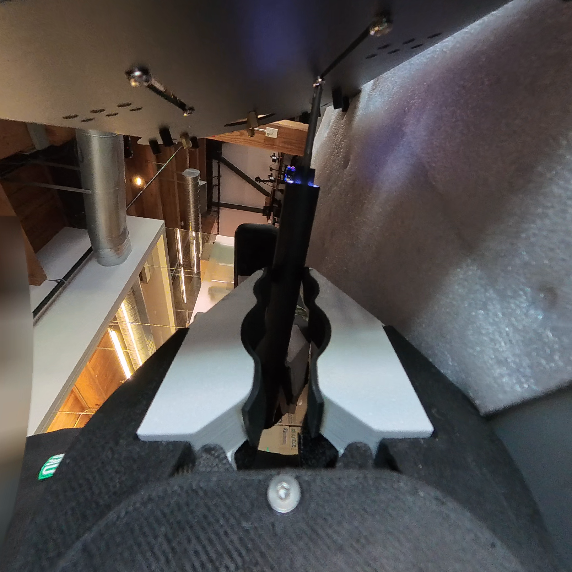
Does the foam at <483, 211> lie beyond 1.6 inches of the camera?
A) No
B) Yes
B) Yes
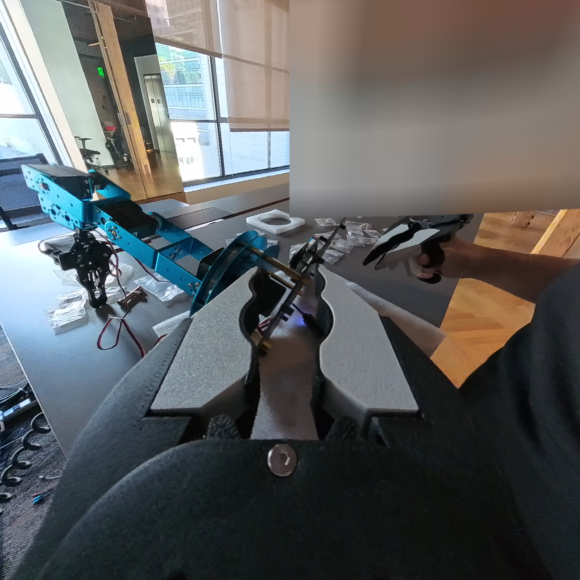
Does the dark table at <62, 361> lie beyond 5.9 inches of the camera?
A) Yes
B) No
A) Yes
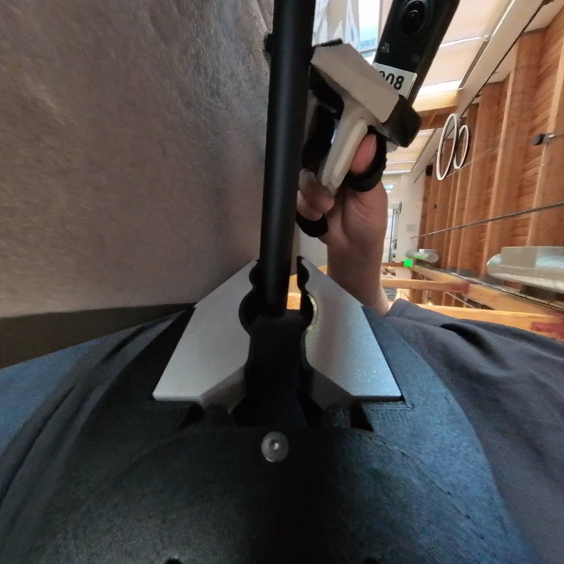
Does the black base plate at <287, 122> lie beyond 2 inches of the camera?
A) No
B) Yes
B) Yes
